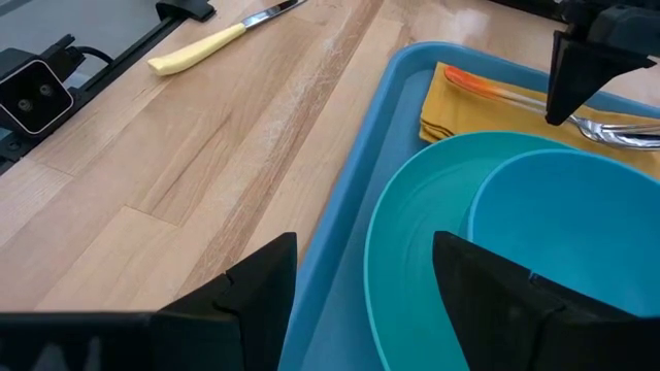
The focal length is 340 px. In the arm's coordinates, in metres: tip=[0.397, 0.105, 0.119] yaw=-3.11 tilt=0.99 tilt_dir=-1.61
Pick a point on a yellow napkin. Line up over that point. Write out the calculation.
Yellow napkin: pixel (459, 112)
Spot straight below the gripper: (328, 332)
Offset right in the image ≈ 0.121 m
Offset up in the image ≈ 0.192 m
Image right, in the arm's axes = (cos(yaw), sin(yaw)) = (cos(-3.11), sin(-3.11)) = (-1.000, -0.032)
Image up, in the arm's axes = (-sin(yaw), cos(yaw)) = (0.032, -1.000)
Move = offset right × image right + offset up × image up = 0.121 × (-1.000, -0.032) + 0.192 × (0.032, -1.000) = (-0.115, -0.196) m
New position = tip + move = (0.397, 0.105) + (-0.115, -0.196) = (0.282, -0.091) m
Length of the move = √((-0.115)² + (-0.196)²) = 0.227 m
Lined up before moving (within 0.02 m)? 0.227 ≥ 0.02, so no
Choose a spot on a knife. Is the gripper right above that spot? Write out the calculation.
Knife: pixel (175, 62)
Spot straight below the gripper: (328, 332)
Offset right in the image ≈ -0.144 m
Offset up in the image ≈ 0.224 m
Image right, in the arm's axes = (cos(yaw), sin(yaw)) = (cos(-3.11), sin(-3.11)) = (-1.000, -0.032)
Image up, in the arm's axes = (-sin(yaw), cos(yaw)) = (0.032, -1.000)
Move = offset right × image right + offset up × image up = -0.144 × (-1.000, -0.032) + 0.224 × (0.032, -1.000) = (0.151, -0.219) m
New position = tip + move = (0.397, 0.105) + (0.151, -0.219) = (0.548, -0.114) m
Length of the move = √(0.151² + (-0.219)²) = 0.266 m
Lined up (within 0.02 m)? 0.266 ≥ 0.02, so no
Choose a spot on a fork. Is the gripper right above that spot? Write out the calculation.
Fork: pixel (633, 137)
Spot straight below the gripper: (328, 332)
Offset right in the image ≈ 0.279 m
Offset up in the image ≈ 0.167 m
Image right, in the arm's axes = (cos(yaw), sin(yaw)) = (cos(-3.11), sin(-3.11)) = (-1.000, -0.032)
Image up, in the arm's axes = (-sin(yaw), cos(yaw)) = (0.032, -1.000)
Move = offset right × image right + offset up × image up = 0.279 × (-1.000, -0.032) + 0.167 × (0.032, -1.000) = (-0.274, -0.176) m
New position = tip + move = (0.397, 0.105) + (-0.274, -0.176) = (0.123, -0.071) m
Length of the move = √((-0.274)² + (-0.176)²) = 0.326 m
Lined up (within 0.02 m)? 0.326 ≥ 0.02, so no
